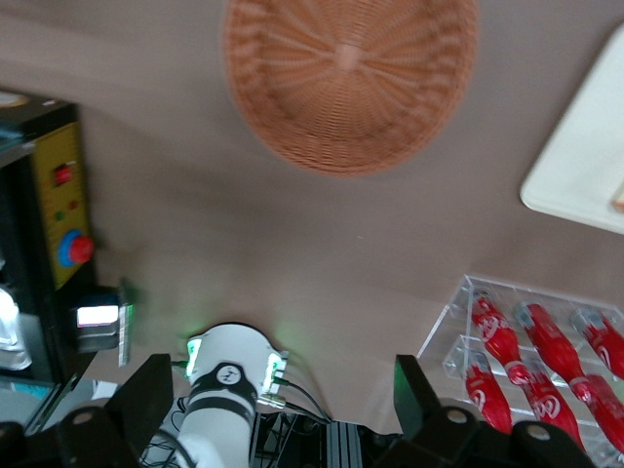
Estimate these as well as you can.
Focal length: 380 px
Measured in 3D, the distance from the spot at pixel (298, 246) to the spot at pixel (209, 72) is 29.8 centimetres.
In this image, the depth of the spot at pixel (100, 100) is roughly 52.7 centimetres.
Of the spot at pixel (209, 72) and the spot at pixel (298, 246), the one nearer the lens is the spot at pixel (209, 72).
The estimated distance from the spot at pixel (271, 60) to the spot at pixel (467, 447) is 49.3 centimetres.
